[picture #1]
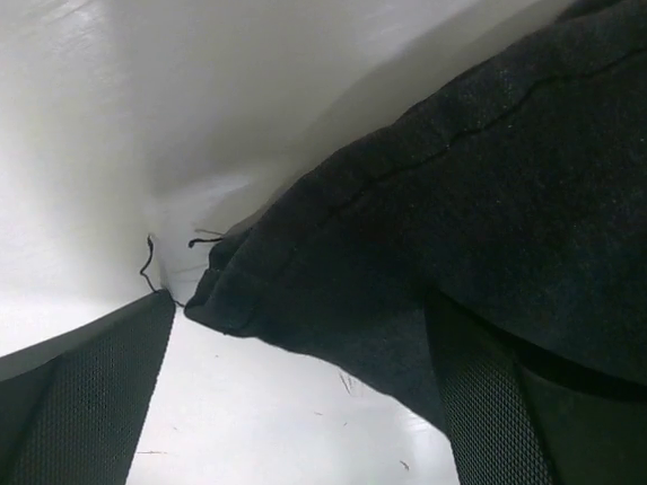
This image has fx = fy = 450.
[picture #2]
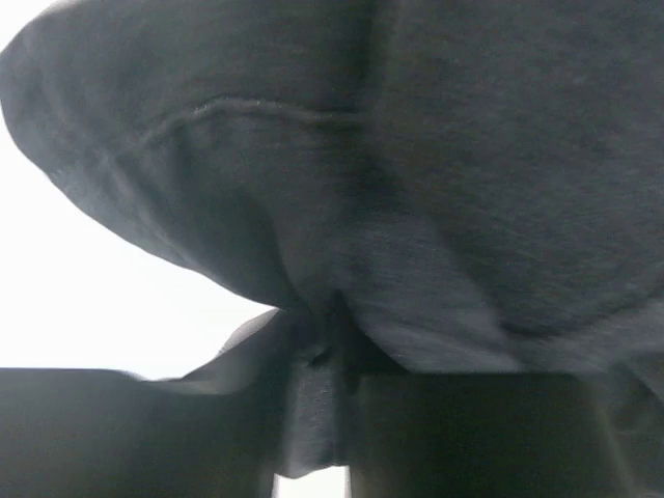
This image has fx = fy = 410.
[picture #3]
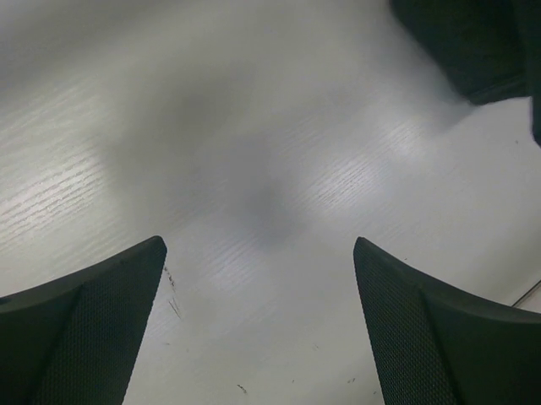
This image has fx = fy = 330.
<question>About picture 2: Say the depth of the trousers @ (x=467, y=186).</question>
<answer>3.7 inches</answer>
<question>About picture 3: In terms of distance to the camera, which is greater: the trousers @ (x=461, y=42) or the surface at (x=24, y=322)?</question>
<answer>the trousers @ (x=461, y=42)</answer>
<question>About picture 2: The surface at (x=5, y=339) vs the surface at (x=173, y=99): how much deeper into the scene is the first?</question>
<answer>3.3 inches</answer>
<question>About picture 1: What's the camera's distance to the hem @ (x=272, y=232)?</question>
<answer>4.7 inches</answer>
